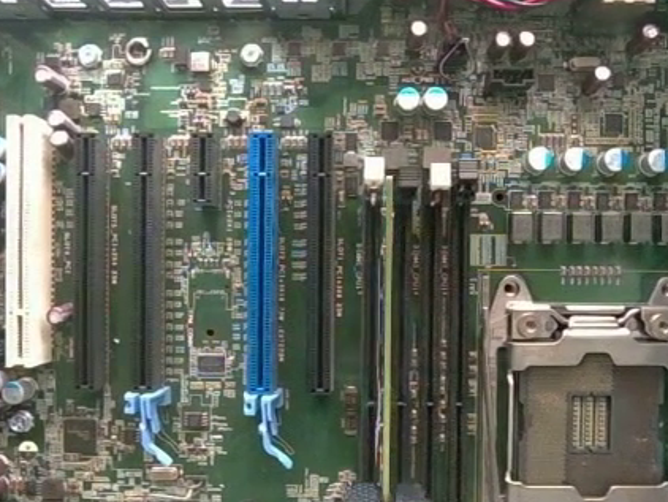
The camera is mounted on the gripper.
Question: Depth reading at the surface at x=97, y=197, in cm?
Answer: 22

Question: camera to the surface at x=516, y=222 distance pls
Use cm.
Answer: 22

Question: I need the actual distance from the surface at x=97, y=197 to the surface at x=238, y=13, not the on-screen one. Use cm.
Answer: 8

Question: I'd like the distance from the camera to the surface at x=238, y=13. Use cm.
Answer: 23

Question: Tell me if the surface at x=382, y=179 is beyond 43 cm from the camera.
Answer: No

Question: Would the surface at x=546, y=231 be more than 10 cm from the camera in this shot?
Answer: Yes

